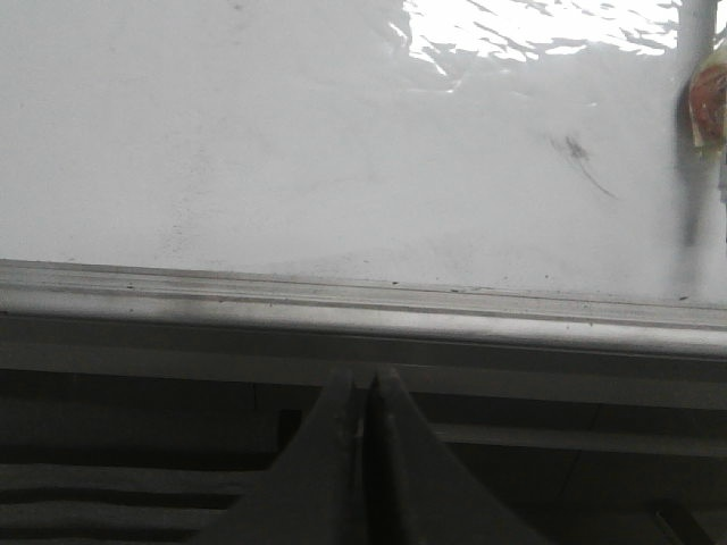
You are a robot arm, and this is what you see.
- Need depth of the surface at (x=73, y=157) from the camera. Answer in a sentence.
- The camera sees the surface at (x=73, y=157) at a depth of 21 cm.
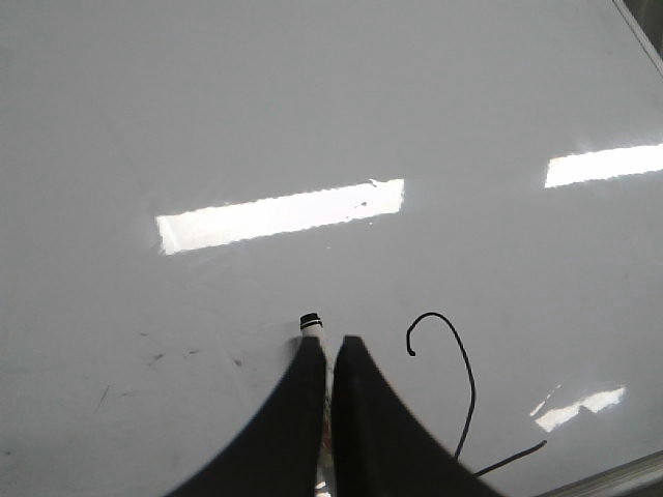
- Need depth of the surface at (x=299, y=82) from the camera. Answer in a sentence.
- The camera sees the surface at (x=299, y=82) at a depth of 46 cm.
